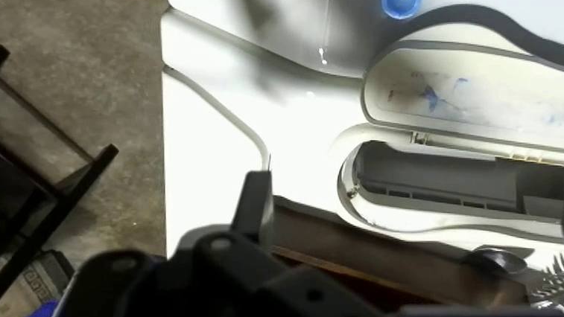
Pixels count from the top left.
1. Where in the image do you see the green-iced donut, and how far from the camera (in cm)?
no green-iced donut in view
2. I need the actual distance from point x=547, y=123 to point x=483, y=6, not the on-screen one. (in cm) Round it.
approximately 12cm
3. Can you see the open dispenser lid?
yes
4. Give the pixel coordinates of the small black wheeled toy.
no small black wheeled toy in view
